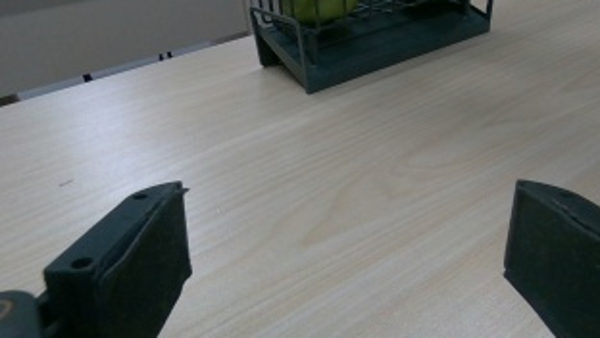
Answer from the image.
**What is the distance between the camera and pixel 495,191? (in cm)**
Close to 23.0 cm.

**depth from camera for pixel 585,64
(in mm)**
Depth: 357 mm.

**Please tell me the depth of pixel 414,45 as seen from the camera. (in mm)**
The camera is 400 mm from pixel 414,45.

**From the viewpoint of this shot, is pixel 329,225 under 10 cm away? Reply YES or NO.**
NO

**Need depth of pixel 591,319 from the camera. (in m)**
About 0.071 m from the camera.

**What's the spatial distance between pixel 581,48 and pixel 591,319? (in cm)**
Estimated: 40.5 cm.

